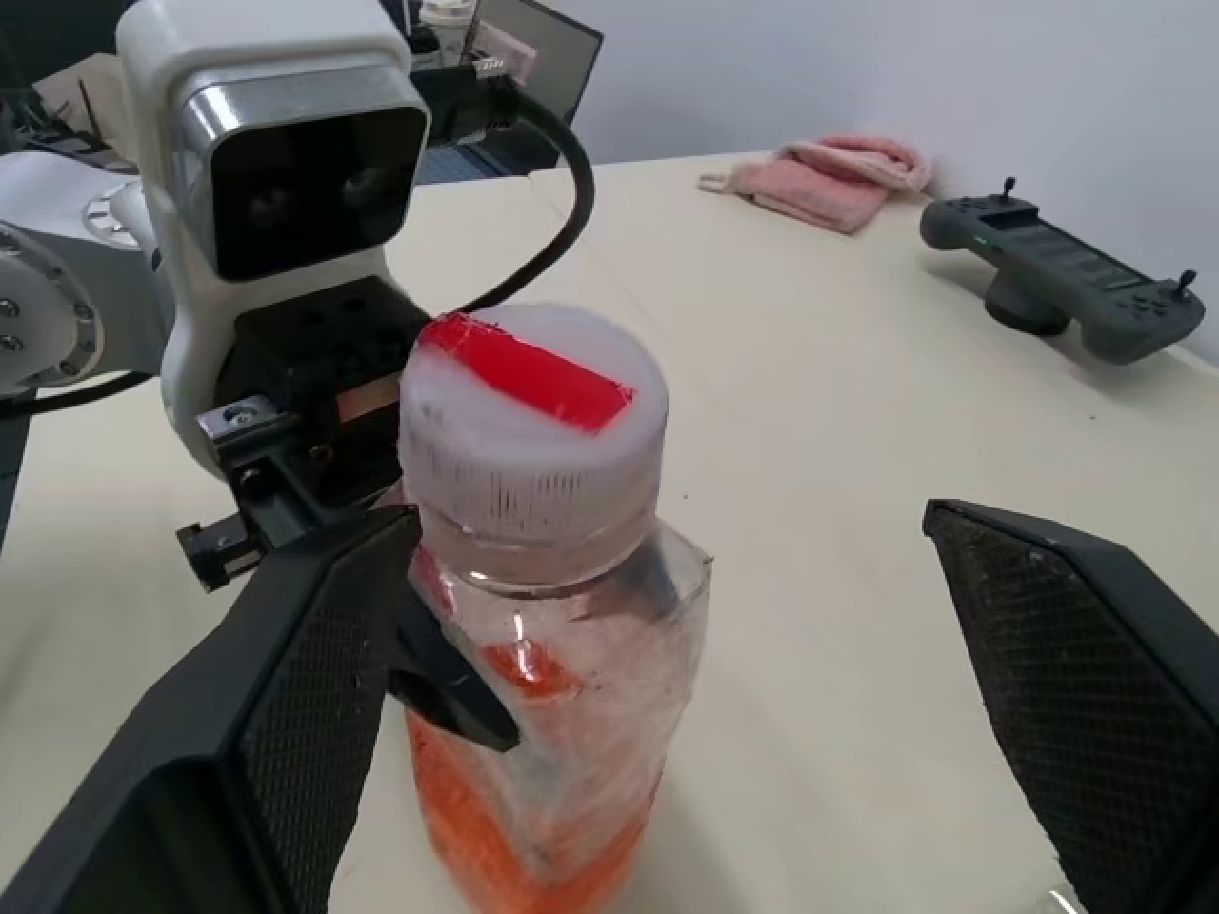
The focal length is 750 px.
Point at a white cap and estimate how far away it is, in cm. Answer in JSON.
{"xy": [530, 499], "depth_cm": 10.5}
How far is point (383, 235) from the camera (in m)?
0.170
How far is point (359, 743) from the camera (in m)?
0.078
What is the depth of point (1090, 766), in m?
0.069
